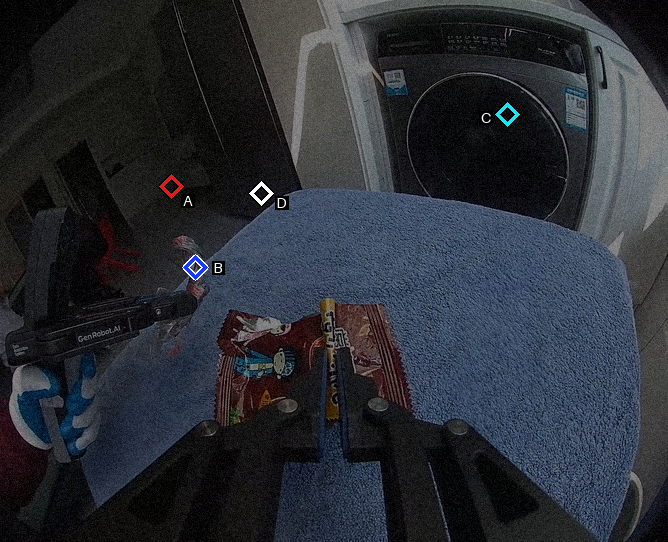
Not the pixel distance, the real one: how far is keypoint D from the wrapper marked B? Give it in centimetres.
121.7 centimetres
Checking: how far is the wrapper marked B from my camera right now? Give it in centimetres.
21.0 centimetres
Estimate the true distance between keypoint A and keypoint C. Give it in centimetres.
474.6 centimetres
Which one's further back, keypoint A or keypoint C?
keypoint A
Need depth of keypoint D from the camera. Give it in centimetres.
128.8 centimetres
